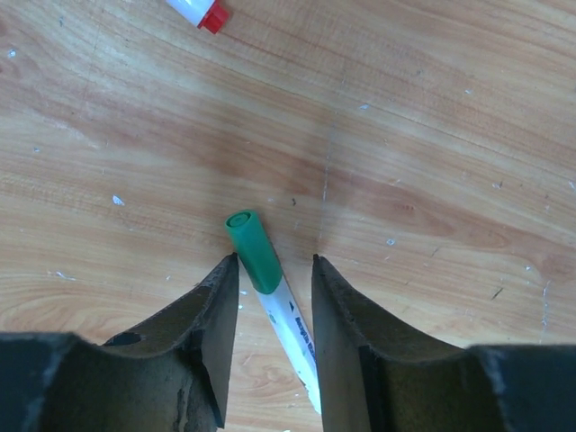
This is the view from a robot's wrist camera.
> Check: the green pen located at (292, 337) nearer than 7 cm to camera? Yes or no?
no
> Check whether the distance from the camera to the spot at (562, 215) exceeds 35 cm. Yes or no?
no
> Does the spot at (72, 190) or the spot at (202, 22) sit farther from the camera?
the spot at (72, 190)
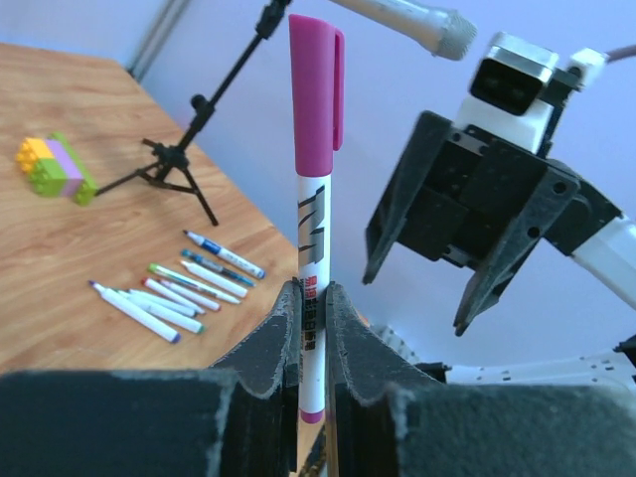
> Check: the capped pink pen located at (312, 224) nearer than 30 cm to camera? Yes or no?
yes
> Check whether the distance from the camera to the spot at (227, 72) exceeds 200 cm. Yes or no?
no
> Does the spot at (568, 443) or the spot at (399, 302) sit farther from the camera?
the spot at (399, 302)
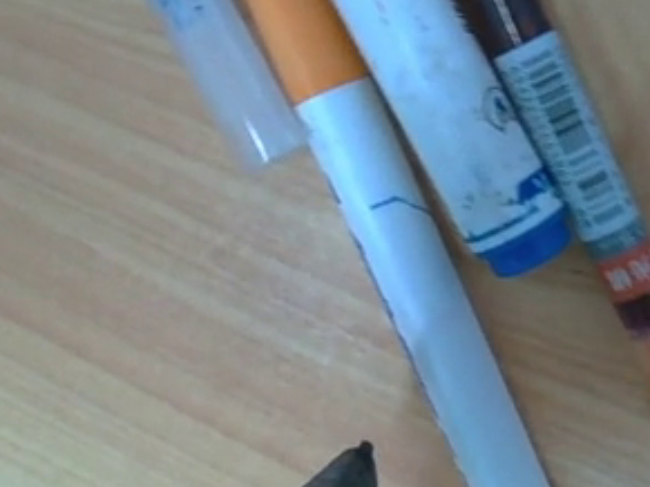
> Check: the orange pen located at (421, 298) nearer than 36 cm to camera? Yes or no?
yes
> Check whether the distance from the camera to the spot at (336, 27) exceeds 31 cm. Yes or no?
no
